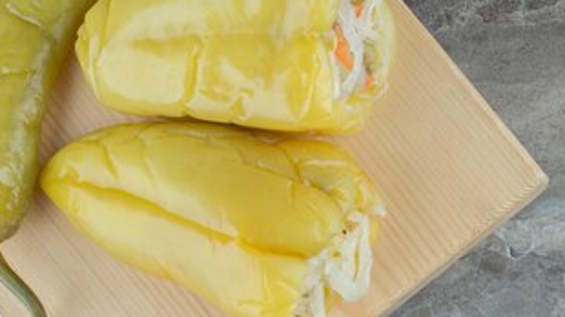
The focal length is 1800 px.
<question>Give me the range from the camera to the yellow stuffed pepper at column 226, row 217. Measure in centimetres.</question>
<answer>47.8</answer>
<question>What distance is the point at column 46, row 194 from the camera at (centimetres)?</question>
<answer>51.1</answer>
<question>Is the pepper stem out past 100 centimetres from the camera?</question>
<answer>No</answer>
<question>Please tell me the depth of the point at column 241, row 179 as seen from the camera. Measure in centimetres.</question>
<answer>47.9</answer>
